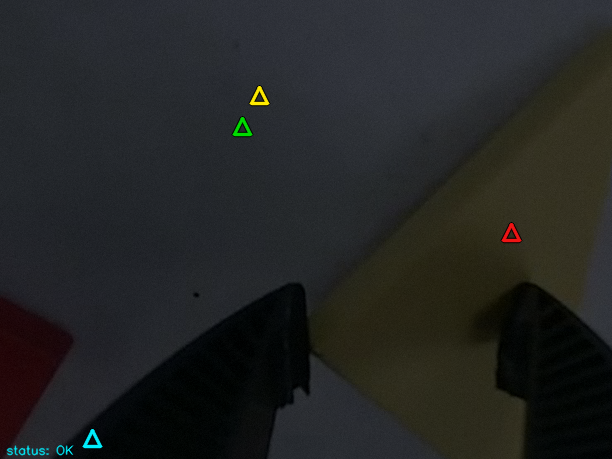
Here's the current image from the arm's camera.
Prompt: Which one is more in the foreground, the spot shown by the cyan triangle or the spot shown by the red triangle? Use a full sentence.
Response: Between the spot shown by the red triangle and the spot shown by the cyan triangle, the nearer to the camera turns out to be the spot shown by the cyan triangle.

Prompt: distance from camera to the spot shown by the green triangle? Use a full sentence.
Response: The spot shown by the green triangle lies at roughly 0.125 metres from the camera.

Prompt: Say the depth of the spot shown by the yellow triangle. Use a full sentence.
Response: The camera is separated from the spot shown by the yellow triangle by 0.122 metres.

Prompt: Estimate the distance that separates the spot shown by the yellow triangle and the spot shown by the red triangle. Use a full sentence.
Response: The estimated distance from the spot shown by the red triangle to the spot shown by the yellow triangle is 0.047 metres.

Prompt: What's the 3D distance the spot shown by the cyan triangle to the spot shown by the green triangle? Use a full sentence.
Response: The spot shown by the cyan triangle and the spot shown by the green triangle sit about 0.054 metres from each other.

